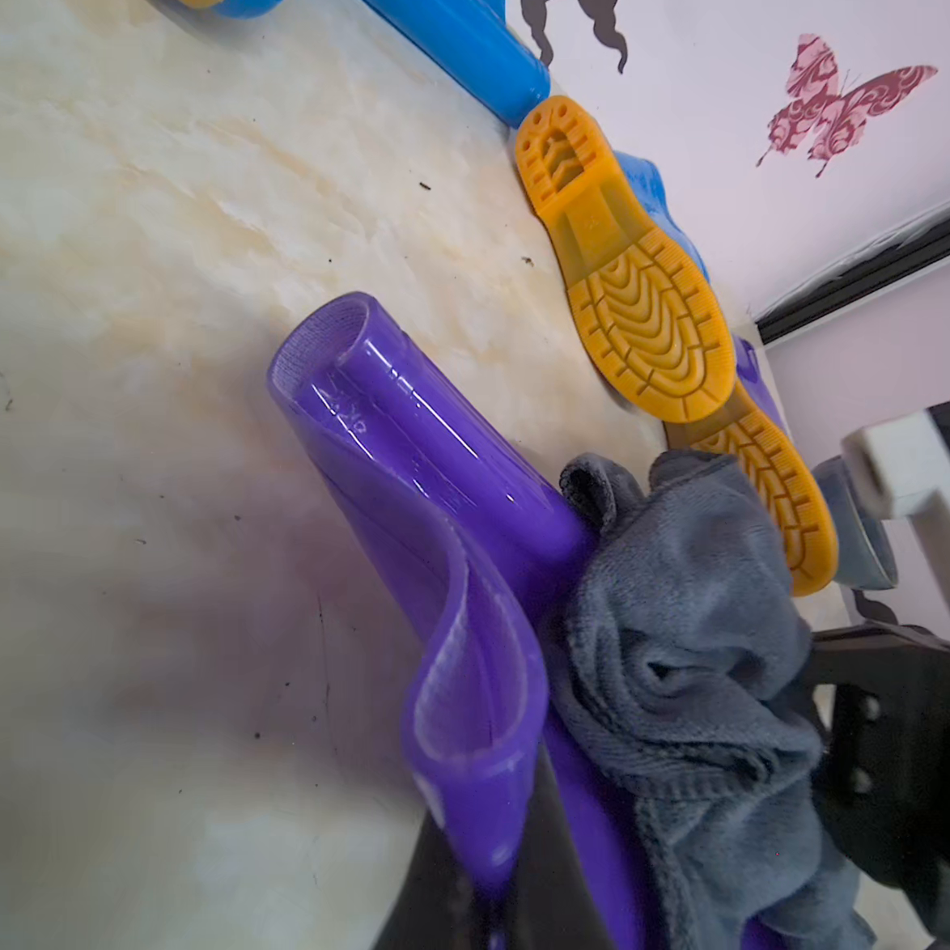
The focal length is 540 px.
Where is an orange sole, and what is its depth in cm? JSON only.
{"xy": [651, 327], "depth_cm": 36.3}
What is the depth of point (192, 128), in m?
0.21
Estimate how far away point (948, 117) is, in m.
0.67
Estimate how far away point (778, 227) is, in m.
0.79
